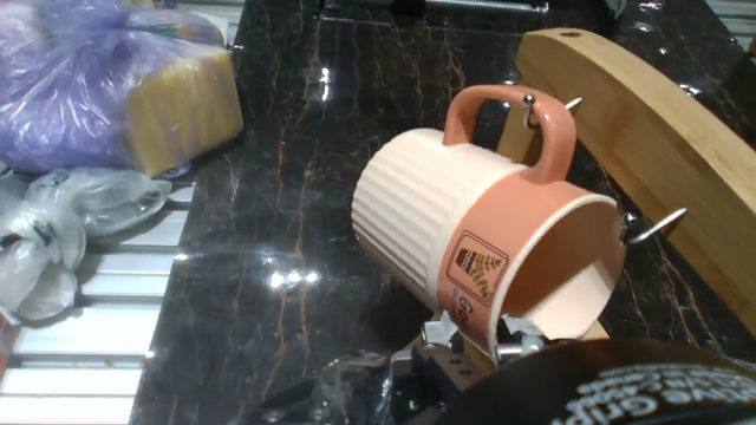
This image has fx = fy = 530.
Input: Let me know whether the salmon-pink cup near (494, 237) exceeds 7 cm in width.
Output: yes
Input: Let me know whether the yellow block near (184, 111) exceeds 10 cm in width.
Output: no
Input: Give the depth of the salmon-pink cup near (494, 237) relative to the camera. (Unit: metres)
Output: approximately 0.187 m
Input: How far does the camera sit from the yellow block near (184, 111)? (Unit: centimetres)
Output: approximately 40.7 cm
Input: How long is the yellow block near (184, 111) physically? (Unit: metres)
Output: approximately 0.100 m
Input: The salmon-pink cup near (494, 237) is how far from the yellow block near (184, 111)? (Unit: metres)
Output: approximately 0.304 m
